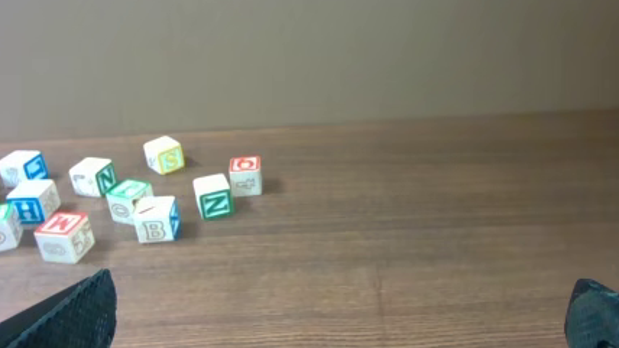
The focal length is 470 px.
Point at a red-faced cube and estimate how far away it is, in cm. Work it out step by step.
Pixel: (64, 237)
Edges: (65, 212), (65, 262)
Apparent size = 262 - 212 = 50 px
Real size ~ 4.1 cm
Distance from the camera = focal length * real size / apparent size = 470 * 4.1 / 50 = 38.5 cm
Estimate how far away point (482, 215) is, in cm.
44.0
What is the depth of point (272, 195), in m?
0.481
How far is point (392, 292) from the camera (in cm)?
35.5
